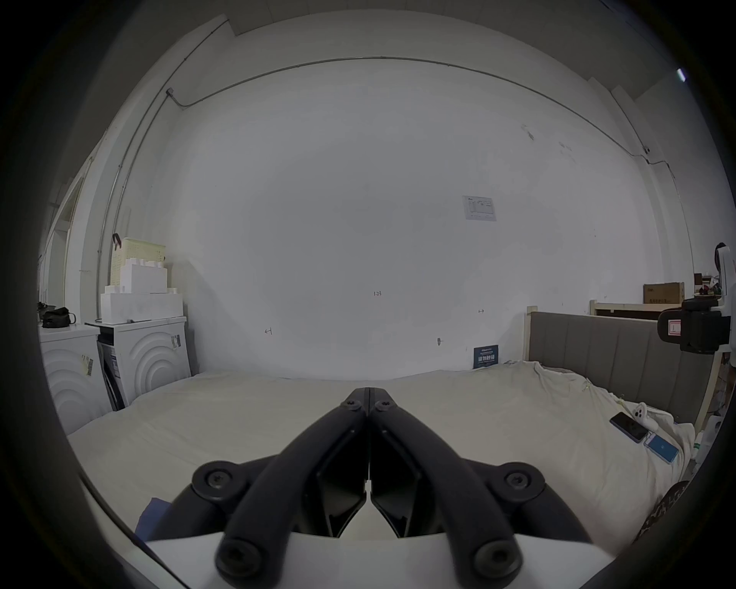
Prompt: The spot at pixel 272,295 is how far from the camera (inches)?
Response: around 46.7 inches

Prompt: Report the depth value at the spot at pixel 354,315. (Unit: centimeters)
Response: around 117.8 centimeters

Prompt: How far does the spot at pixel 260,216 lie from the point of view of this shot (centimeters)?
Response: around 119.2 centimeters

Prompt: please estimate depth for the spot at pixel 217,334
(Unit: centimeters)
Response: around 118.6 centimeters

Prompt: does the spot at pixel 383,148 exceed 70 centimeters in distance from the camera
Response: yes

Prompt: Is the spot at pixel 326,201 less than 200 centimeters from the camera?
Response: yes

